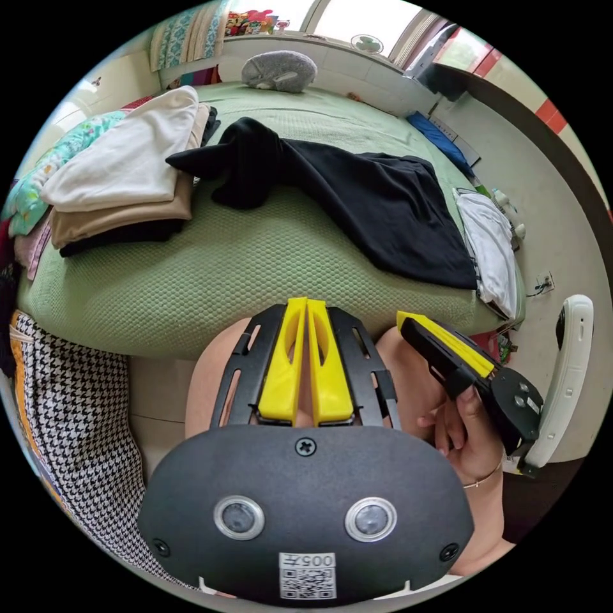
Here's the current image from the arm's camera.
1. Distance of the spot at pixel [183, 371] from the lens, in cm?
~51.3 cm
2. The spot at pixel [401, 290] from the spot at pixel [183, 371], distance, in cm?
~68.1 cm
3. Say which is nearer to the lens: the spot at pixel [401, 290] or the spot at pixel [159, 331].
The spot at pixel [159, 331]
4. Relative to the camera, is the spot at pixel [331, 375] farther off than the spot at pixel [394, 280]? Answer yes or no.
No
5. Need depth of the spot at pixel [341, 450] from the camera. Measure in cm.
~4.6 cm
6. Let me know the depth of the spot at pixel [336, 382]. Measure in cm.
~7.4 cm
